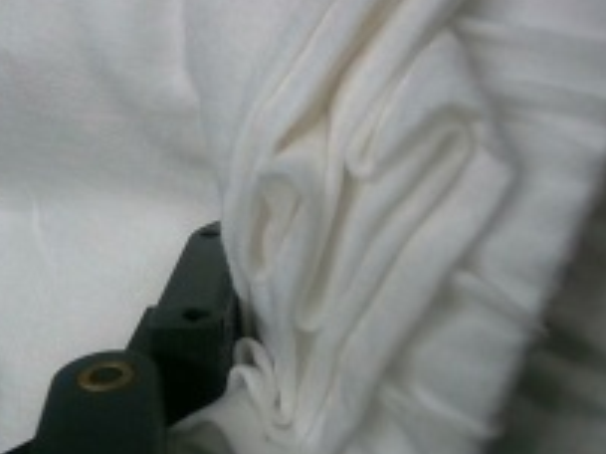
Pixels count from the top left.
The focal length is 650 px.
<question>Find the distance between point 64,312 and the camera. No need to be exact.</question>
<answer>~0.13 m</answer>
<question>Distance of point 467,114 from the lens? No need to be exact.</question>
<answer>~0.06 m</answer>
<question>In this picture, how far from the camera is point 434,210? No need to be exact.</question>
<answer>~0.06 m</answer>
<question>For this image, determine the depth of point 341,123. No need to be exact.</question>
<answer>~0.07 m</answer>
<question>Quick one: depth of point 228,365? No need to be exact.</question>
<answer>~0.08 m</answer>
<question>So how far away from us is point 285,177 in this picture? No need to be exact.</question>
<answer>~0.07 m</answer>
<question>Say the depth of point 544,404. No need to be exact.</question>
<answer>~0.06 m</answer>
